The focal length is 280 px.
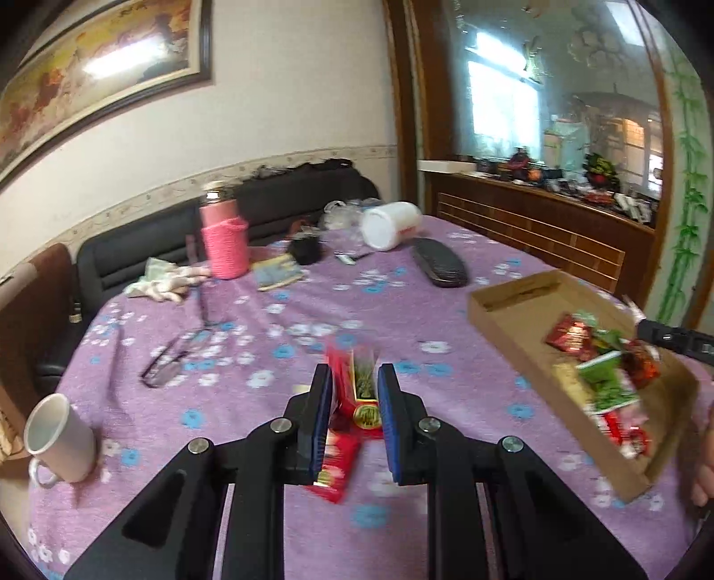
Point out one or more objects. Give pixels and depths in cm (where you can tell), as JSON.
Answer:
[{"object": "cloth", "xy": [163, 280], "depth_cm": 42.6}, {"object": "red snack packet", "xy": [358, 388], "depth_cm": 11.4}, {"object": "white mug", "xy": [57, 432]}, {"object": "pink bottle", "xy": [223, 242], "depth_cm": 45.1}, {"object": "purple flowered tablecloth", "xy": [267, 340], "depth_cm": 31.7}, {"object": "black case", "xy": [440, 267], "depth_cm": 39.3}]

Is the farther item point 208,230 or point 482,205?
point 482,205

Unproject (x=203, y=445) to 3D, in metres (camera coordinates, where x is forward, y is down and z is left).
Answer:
(0.062, 0.042, 0.044)

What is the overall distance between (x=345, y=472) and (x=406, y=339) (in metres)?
0.168

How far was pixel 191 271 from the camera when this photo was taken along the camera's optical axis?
0.480 metres

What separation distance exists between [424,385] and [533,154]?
4.110ft

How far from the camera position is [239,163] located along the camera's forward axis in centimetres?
135.6

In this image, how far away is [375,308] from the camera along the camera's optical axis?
1.184 feet

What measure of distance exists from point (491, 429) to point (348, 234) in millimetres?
454

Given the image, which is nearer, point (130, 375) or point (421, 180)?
point (130, 375)

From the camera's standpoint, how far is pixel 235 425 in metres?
0.216

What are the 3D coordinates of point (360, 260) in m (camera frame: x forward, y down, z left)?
(0.509, -0.074, -0.010)

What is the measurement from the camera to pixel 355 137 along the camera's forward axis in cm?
159.8

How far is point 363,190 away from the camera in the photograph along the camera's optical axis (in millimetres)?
1538

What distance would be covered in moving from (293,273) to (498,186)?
3.143 feet

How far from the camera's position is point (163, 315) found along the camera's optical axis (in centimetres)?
39.4

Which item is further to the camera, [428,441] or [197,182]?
[197,182]

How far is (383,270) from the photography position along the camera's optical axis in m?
0.462
